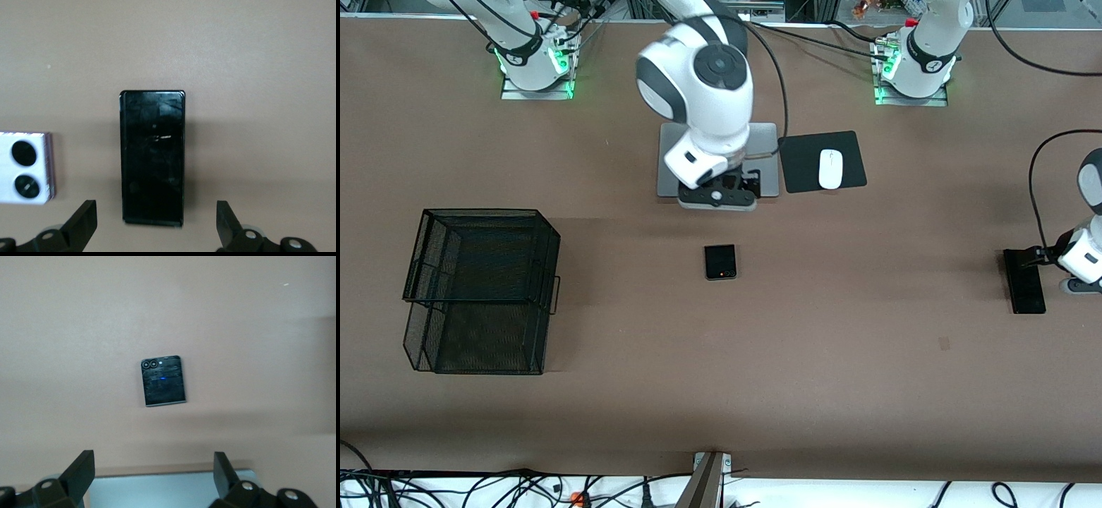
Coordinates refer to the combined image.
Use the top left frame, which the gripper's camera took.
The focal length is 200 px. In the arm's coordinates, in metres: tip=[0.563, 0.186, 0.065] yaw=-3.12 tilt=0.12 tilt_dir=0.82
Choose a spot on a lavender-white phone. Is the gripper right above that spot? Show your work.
Lavender-white phone: pixel (26, 166)
Spot straight below the gripper: (164, 177)
Error right in the image ≈ -0.159 m
Error up in the image ≈ 0.009 m
Image right, in the arm's axes = (cos(yaw), sin(yaw)) = (cos(-3.12), sin(-3.12)) = (-1.000, -0.022)
Image up, in the arm's axes = (-sin(yaw), cos(yaw)) = (0.022, -1.000)
Move = error right × image right + error up × image up = -0.159 × (-1.000, -0.022) + 0.009 × (0.022, -1.000) = (0.159, -0.006) m
Target = tip + move = (0.563, 0.186) + (0.159, -0.006) = (0.722, 0.180) m
Length of the move = √(0.159² + (-0.006)²) = 0.159 m
Lined up (within 0.02 m)? 0.159 ≥ 0.02, so no
